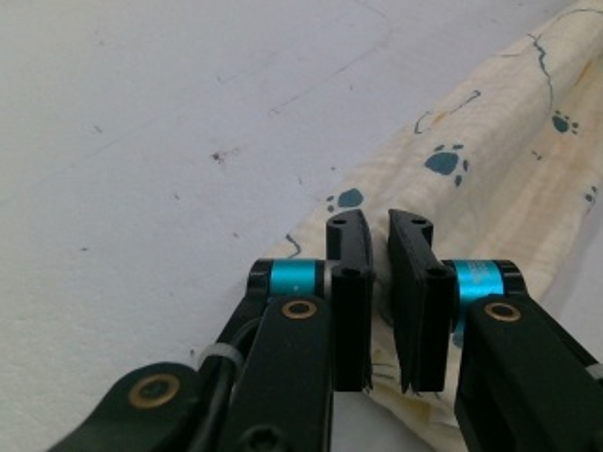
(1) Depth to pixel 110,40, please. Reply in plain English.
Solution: Pixel 110,40 sits 23.7 cm from the camera.
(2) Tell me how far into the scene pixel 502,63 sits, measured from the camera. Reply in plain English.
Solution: From where the picture was taken, pixel 502,63 is about 18.9 cm away.
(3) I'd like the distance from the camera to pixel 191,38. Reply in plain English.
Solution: The z-distance from the camera to pixel 191,38 is 24.3 cm.
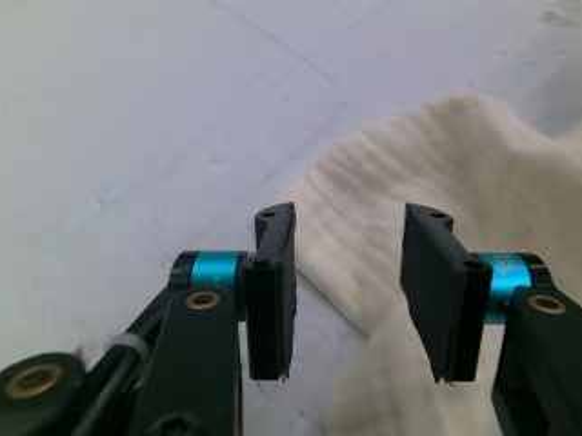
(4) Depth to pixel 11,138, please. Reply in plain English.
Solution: Pixel 11,138 sits 17.7 cm from the camera.
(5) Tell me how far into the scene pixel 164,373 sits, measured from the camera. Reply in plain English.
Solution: From where the picture was taken, pixel 164,373 is about 5.5 cm away.
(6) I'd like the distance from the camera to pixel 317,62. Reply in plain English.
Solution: The z-distance from the camera to pixel 317,62 is 22.4 cm.
